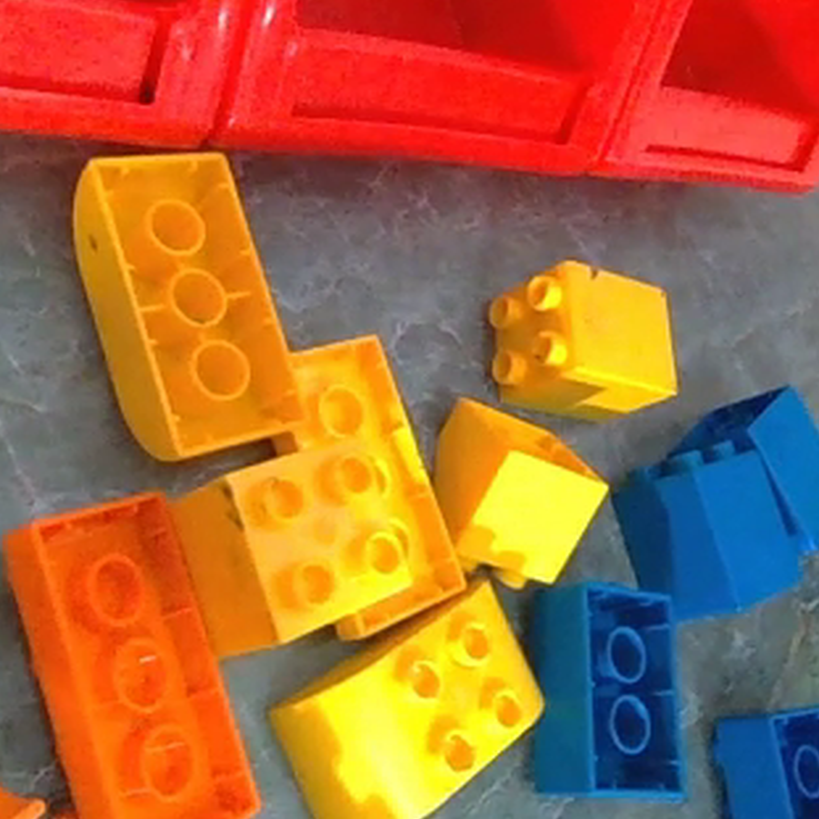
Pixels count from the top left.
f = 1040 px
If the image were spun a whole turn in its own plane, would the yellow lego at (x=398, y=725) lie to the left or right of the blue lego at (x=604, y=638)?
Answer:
left
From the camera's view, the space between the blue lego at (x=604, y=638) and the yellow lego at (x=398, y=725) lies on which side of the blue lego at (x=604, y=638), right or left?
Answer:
left
